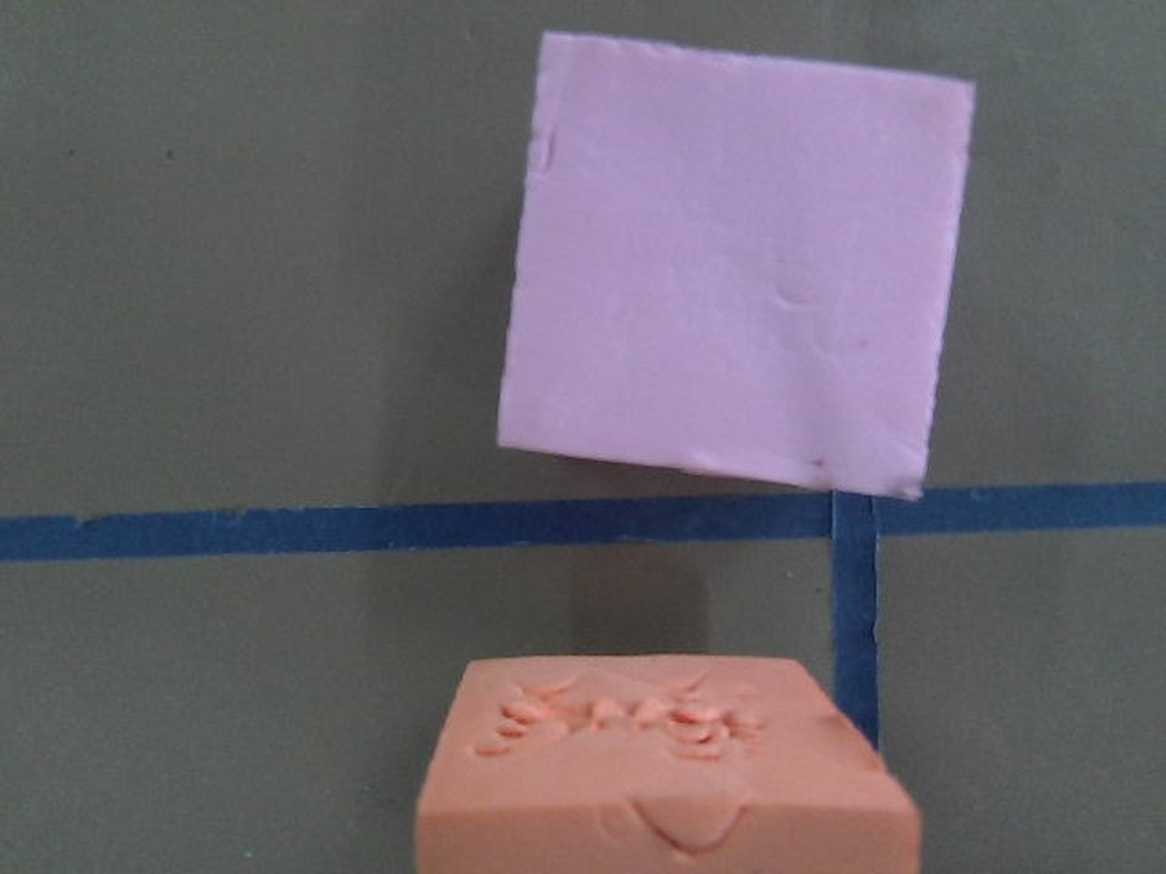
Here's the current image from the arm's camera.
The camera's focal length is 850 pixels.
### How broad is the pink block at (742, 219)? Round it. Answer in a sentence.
To grasp the pink block at (742, 219), the gripper must open about 0.06 m.

